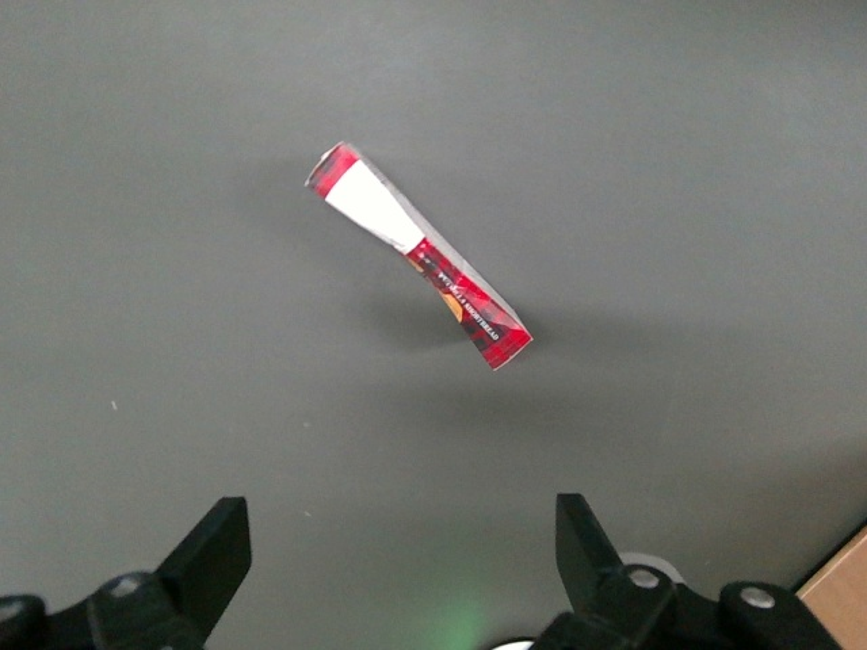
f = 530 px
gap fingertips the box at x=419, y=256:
25.5 centimetres
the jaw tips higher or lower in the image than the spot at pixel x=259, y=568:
higher
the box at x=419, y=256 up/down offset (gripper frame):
up by 6.9 centimetres
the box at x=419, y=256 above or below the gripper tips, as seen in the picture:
above
